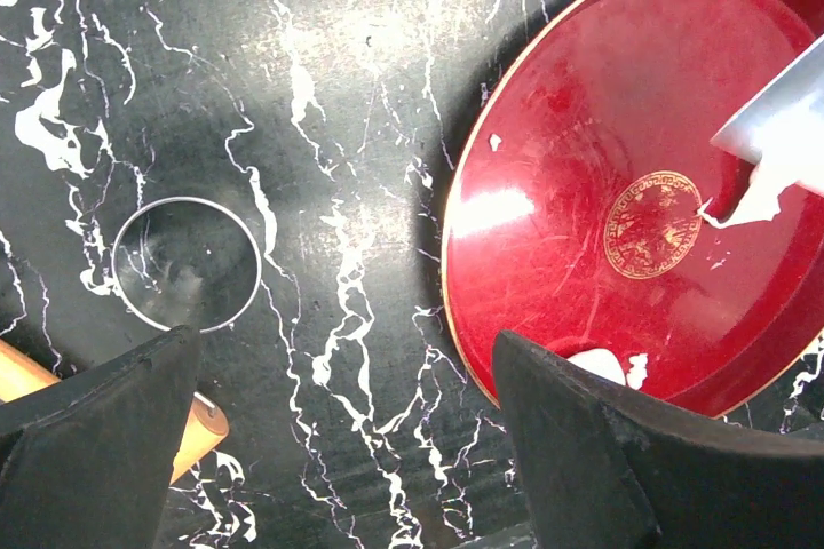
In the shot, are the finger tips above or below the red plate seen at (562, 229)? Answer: Below.
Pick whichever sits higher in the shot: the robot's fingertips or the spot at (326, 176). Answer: The spot at (326, 176).
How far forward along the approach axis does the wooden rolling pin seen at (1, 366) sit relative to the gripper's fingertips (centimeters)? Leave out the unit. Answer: 4.3
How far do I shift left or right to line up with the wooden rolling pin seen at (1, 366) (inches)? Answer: 6.9 to the left
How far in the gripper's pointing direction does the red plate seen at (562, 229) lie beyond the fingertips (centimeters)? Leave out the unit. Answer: 13.5
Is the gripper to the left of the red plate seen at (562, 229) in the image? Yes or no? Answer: Yes.
